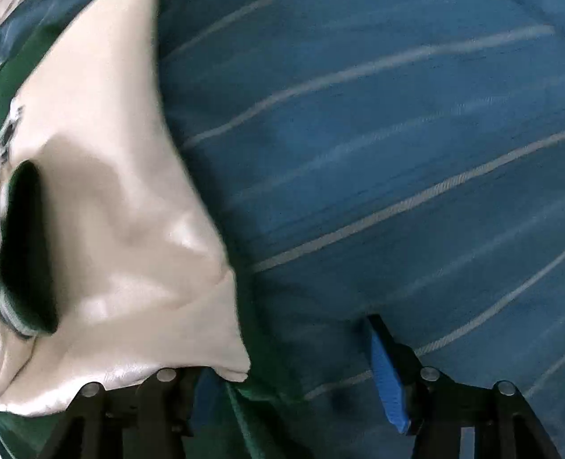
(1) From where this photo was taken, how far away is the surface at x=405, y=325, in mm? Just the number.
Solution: 109
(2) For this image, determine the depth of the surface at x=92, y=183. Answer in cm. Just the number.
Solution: 9.6
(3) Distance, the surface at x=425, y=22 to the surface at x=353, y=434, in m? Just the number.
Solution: 0.225
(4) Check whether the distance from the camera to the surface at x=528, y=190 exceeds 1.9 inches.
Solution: yes
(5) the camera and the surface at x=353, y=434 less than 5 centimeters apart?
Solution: no
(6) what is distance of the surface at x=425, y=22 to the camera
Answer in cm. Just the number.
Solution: 10.4
